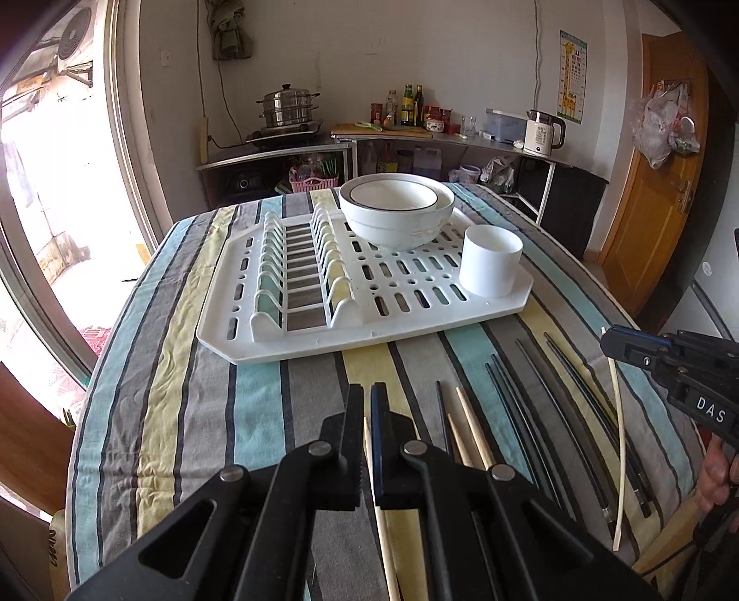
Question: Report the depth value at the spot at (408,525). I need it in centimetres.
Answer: Approximately 15.4 cm.

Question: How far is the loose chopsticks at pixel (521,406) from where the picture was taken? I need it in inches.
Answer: It's 8.4 in away.

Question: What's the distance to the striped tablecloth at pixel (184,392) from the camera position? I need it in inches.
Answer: Its depth is about 8.9 in.

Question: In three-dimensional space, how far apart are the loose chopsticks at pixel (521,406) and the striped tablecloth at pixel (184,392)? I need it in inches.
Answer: They're about 12.2 in apart.

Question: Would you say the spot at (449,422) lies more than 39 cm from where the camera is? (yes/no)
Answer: No

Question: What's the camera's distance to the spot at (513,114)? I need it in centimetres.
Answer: 106.4 cm from the camera.

